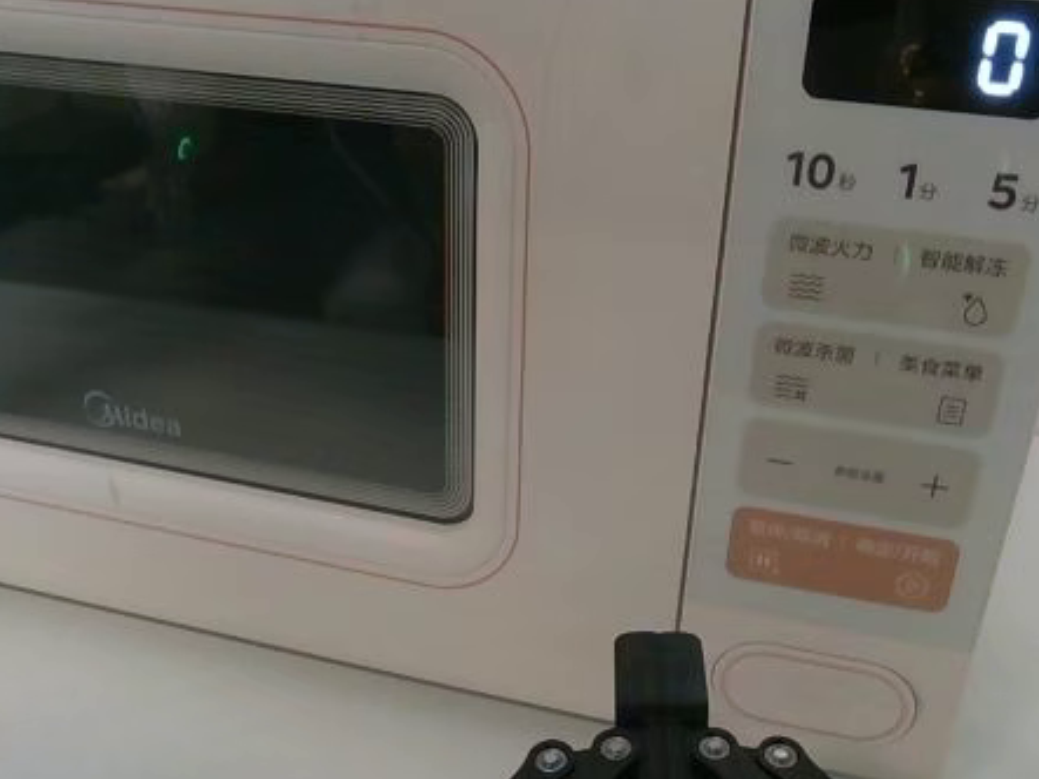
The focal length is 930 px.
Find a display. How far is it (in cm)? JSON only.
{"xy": [936, 52], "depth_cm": 19.6}
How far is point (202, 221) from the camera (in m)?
0.26
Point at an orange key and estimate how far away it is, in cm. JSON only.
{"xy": [845, 557], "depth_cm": 24.5}
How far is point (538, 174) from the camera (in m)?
0.23
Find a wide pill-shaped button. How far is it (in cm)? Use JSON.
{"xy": [815, 691], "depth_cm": 26.3}
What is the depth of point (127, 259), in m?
0.27
